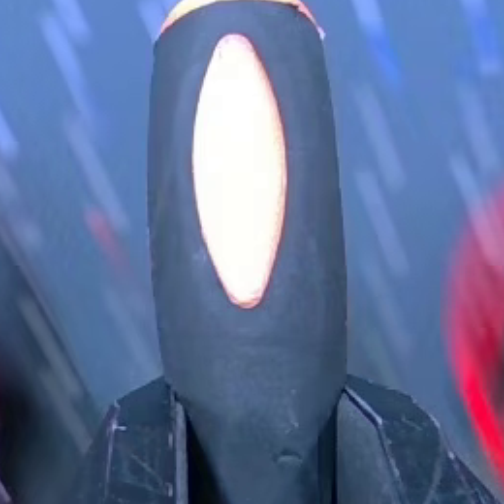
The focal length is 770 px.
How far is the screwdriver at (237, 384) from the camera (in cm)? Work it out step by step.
Real size ≈ 2.0 cm
Edges: (172, 389), (344, 377)
Size in pixels = sqrt((344 - 172)^2 + (389 - 377)^2) = 172 px
Depth = focal length * real size / size in pixels = 770 * 2.0 / 172 = 9.0 cm
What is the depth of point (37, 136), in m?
0.204
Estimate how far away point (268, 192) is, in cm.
8.7
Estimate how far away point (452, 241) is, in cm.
21.7
